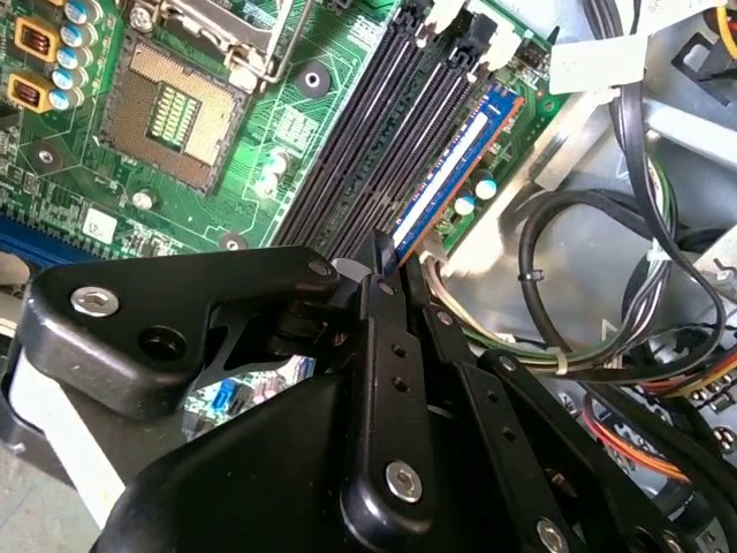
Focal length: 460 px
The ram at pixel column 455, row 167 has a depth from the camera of 13.9 cm.
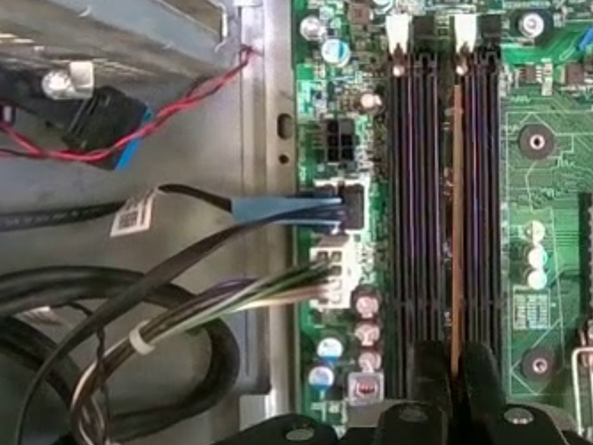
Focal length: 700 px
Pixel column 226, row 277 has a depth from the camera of 25.8 cm.
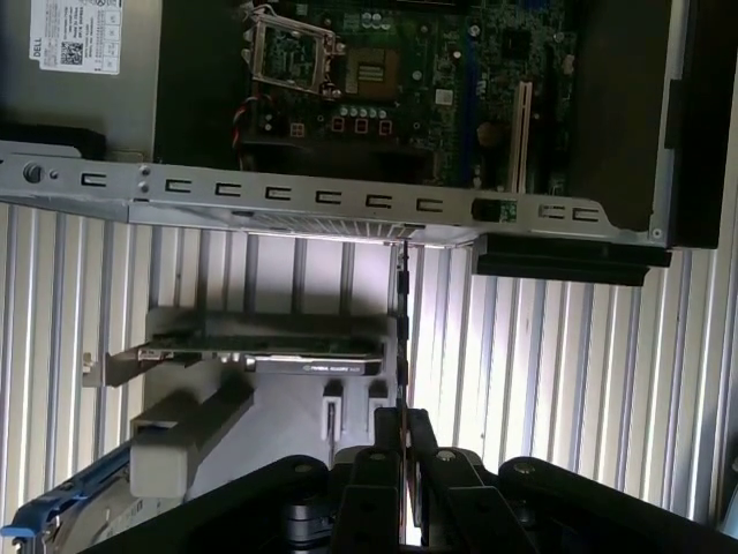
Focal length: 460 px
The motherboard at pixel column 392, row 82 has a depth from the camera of 35.1 cm.
